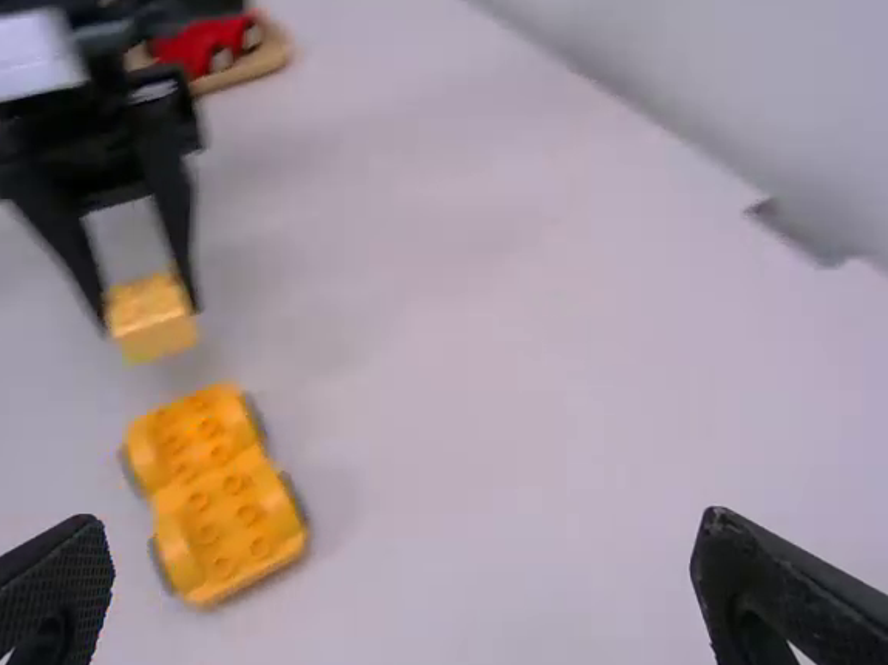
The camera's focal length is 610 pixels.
Measured across, the paler yellow block at pixel (149, 312) comes to 3 cm.
The paler yellow block at pixel (149, 312) is at a depth of 25 cm.
